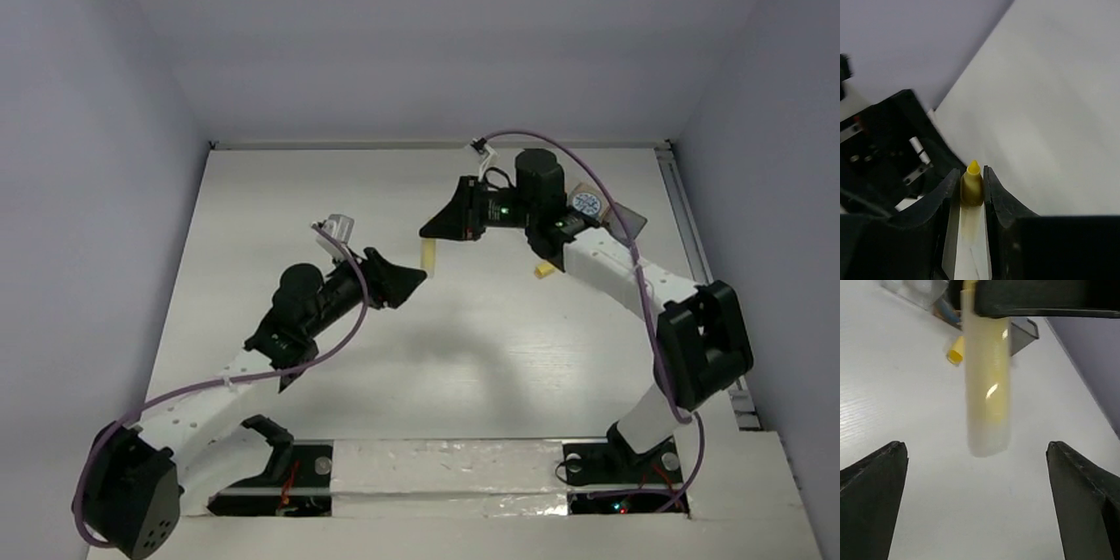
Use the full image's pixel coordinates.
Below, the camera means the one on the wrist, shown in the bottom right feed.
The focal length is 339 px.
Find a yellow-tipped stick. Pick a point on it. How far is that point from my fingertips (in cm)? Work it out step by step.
Where the fingertips would meet: at (975, 447), depth ~ 14.9 cm
Yellow-tipped stick: at (987, 379), depth ~ 15.3 cm
Ahead = object depth - fingertip depth = 15.3 - 14.9 = 0.4 cm
Right of the fingertips ~ 0.5 cm
Down from the fingertips ~ -3.0 cm
Straight-line distance = sqrt(ahead**2 + right**2 + down**2) = sqrt(0.4**2 + 0.5**2 + (-3.0)**2) = 3.1 cm
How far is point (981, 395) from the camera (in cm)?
15.5
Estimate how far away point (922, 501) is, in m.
0.35
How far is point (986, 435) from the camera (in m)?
0.16
